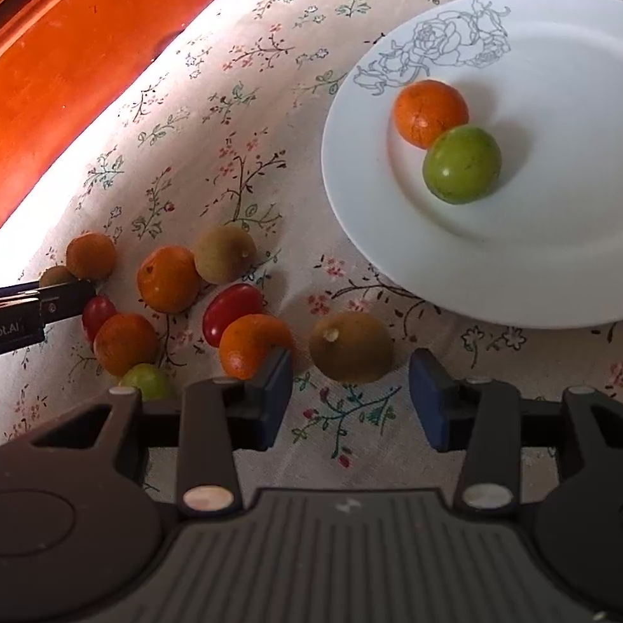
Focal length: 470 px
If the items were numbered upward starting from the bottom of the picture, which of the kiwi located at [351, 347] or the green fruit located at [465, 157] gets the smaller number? the kiwi
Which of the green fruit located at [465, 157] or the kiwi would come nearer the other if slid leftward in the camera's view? the green fruit
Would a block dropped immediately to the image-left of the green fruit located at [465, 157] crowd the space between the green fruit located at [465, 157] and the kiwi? yes
